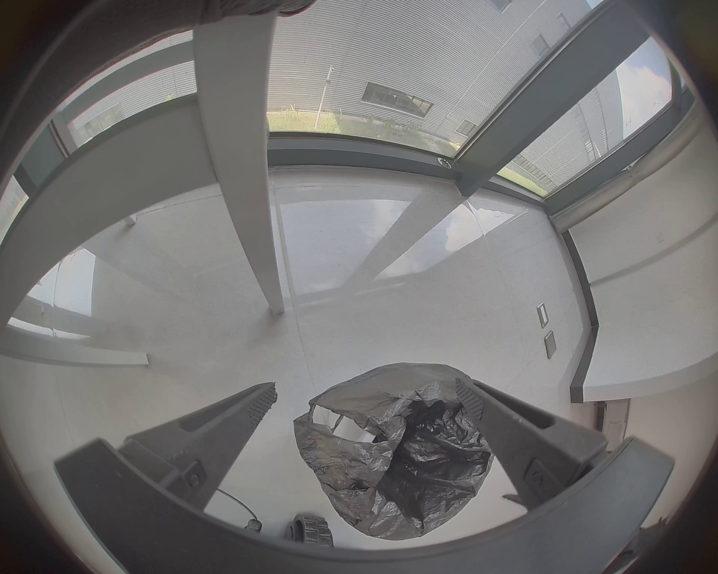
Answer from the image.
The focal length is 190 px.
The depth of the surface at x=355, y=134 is 54 cm.
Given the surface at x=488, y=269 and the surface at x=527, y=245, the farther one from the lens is the surface at x=527, y=245.
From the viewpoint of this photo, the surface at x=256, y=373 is 34 cm away.
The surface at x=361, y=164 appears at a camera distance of 58 cm.
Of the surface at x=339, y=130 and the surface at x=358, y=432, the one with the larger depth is the surface at x=339, y=130.
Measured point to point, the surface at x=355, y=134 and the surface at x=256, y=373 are 75 cm apart.
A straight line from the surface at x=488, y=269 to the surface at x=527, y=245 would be 57 cm long.
